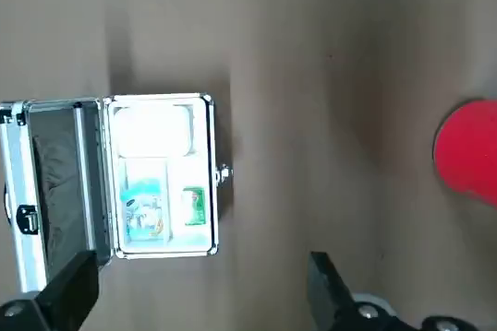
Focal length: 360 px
(1) How much more forward travel do the fingers need to be level with the silver case near 163,178?
A) 175.4 centimeters B) 40.1 centimeters C) 83.8 centimeters
Solution: B
(2) Estimate the left/right move needed to align the gripper with the silver case near 163,178.
A) left 9.4 centimeters B) right 9.4 centimeters
Solution: A
